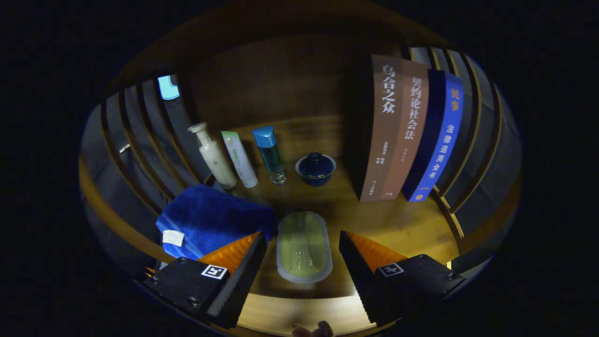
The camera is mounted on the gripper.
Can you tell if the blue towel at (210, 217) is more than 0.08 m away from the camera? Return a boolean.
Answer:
True
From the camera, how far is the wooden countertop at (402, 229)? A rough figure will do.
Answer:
Looks like 0.20 m.
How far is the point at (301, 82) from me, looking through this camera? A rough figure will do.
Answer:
It's about 0.25 m away.
